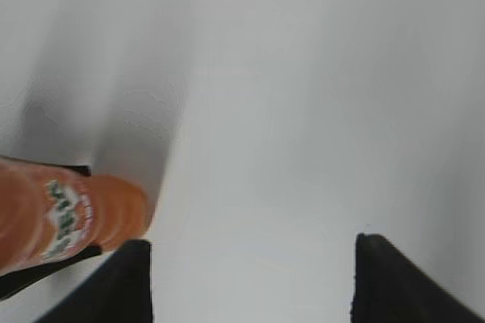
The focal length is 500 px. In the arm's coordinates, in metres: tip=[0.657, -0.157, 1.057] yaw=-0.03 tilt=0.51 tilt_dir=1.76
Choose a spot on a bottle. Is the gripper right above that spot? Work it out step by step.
Bottle: pixel (21, 216)
Going straight down, the gripper lands at: (290, 229)
Gap right in the picture ~ -0.116 m
Gap up in the picture ~ 0.015 m
Picture right, in the arm's axes = (cos(yaw), sin(yaw)) = (cos(-0.03), sin(-0.03)) = (1.000, -0.030)
Picture up, in the arm's axes = (-sin(yaw), cos(yaw)) = (0.030, 1.000)
Move = gap right * picture right + gap up * picture up = -0.116 * (1.000, -0.030) + 0.015 * (0.030, 1.000) = (-0.116, 0.018) m
Goal = tip + move = (0.657, -0.157) + (-0.116, 0.018) = (0.541, -0.139) m
Distance to move = sqrt((-0.116)**2 + 0.018**2) = 0.117 m
Lined up (within 0.02 m)? 0.117 >= 0.02, so no
